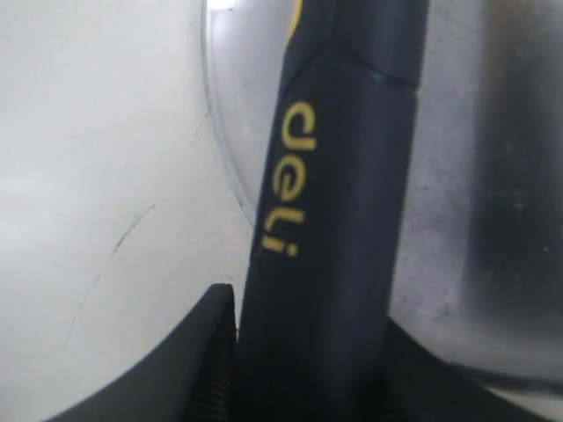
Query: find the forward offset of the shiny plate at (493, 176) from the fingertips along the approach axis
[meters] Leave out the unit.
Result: 0.006
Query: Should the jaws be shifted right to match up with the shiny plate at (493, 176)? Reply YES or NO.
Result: YES.
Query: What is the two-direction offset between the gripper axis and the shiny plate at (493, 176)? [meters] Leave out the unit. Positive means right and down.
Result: (0.054, -0.038)
